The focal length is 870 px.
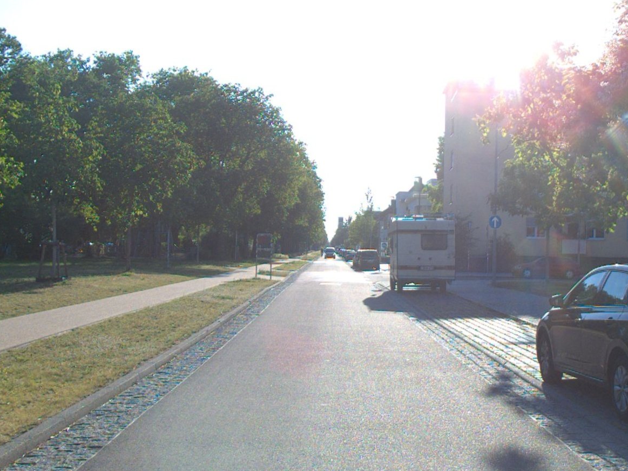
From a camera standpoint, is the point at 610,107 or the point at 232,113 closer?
the point at 610,107

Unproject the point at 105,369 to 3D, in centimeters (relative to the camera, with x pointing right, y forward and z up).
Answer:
(-268, 1130, -163)

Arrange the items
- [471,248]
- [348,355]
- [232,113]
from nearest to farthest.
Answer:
[348,355]
[232,113]
[471,248]

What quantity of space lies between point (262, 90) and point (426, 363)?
180 feet

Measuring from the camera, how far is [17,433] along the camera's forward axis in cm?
704

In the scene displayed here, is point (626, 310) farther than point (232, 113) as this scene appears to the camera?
No

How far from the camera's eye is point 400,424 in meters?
7.69

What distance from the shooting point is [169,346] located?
14.0 meters

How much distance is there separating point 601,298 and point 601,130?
736 centimetres

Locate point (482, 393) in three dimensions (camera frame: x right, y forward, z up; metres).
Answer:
(1.90, 9.75, -1.70)

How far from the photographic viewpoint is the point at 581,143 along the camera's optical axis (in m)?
16.2

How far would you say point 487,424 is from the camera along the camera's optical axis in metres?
7.85

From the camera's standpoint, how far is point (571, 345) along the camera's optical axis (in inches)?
382

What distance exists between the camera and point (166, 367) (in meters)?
12.2

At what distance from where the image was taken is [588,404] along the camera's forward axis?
906 cm

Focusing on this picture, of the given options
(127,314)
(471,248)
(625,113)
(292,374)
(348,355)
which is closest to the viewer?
(292,374)

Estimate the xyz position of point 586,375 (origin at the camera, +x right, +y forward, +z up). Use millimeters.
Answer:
(2978, 9417, -1453)

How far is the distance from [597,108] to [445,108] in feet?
209

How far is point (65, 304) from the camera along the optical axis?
20.9 m

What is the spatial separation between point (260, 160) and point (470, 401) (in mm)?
57877

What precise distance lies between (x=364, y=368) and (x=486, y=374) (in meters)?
1.61

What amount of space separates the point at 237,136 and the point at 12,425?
55.7m

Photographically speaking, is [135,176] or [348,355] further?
[135,176]
